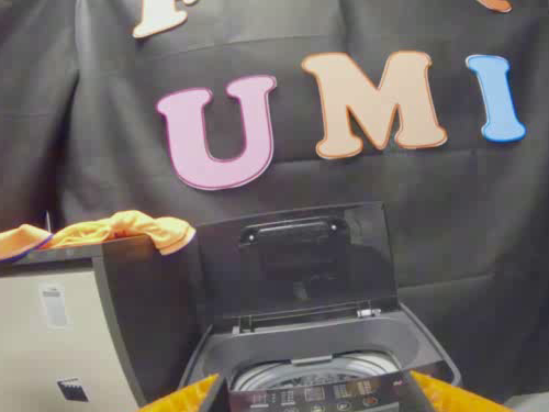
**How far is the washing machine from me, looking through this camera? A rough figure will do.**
Around 63 cm.

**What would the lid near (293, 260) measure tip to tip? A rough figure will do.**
That's around 35 cm.

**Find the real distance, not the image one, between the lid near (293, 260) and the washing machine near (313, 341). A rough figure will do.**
Just about 17 cm.

